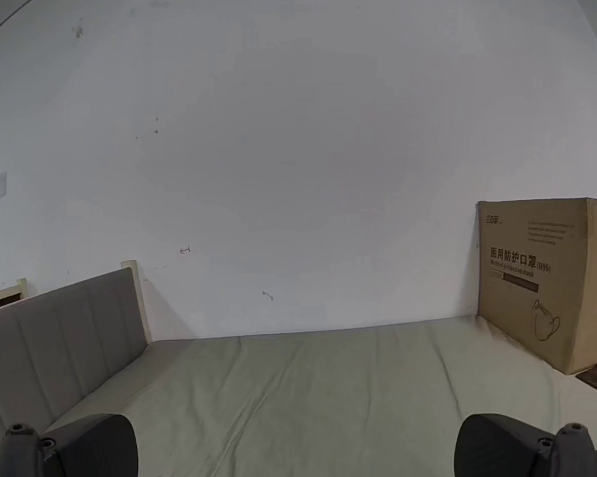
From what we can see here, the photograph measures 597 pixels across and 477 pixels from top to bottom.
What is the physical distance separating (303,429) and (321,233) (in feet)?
2.46

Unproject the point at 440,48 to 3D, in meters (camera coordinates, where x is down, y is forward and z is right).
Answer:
(-0.884, 1.050, 0.628)

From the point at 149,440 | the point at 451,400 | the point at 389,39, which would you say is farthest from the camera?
the point at 389,39

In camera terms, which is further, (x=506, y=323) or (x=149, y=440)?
(x=506, y=323)

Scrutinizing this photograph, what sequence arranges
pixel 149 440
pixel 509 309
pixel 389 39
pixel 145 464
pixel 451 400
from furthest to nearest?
pixel 389 39 > pixel 509 309 > pixel 451 400 > pixel 149 440 > pixel 145 464

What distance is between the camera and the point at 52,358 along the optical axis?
58.6 centimetres

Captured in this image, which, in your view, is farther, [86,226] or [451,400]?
[86,226]

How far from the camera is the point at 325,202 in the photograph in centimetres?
113.9

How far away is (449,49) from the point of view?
41.15 inches

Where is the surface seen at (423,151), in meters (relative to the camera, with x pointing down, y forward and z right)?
(-0.370, 1.105, 0.509)

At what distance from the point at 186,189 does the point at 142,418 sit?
2.899 ft

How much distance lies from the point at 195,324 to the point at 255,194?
614 mm

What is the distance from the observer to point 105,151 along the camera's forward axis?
116.0 centimetres

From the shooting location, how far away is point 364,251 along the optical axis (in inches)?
44.98

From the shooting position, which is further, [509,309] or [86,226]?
[86,226]

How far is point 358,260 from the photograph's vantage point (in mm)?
1145

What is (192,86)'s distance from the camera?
1.13 meters

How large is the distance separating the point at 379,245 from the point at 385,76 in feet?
2.35

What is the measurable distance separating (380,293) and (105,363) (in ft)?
3.61

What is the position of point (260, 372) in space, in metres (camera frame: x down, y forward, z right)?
(0.410, 0.821, -0.119)

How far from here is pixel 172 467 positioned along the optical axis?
41.3cm

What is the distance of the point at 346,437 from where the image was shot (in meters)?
0.50

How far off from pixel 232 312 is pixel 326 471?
0.84 m
